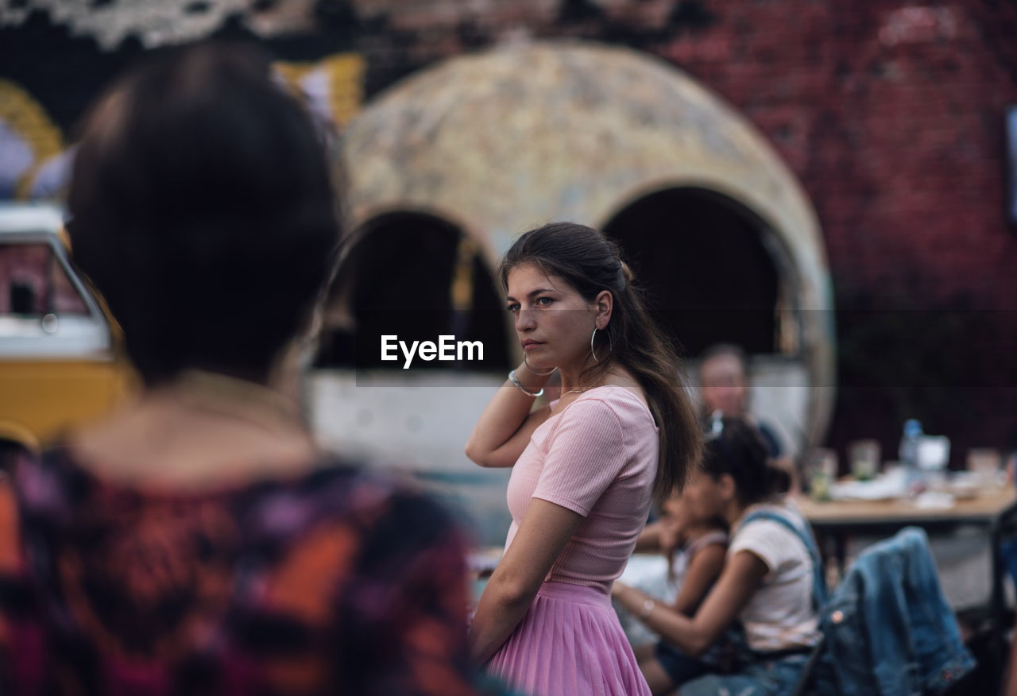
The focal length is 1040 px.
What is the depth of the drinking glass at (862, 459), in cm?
576.2
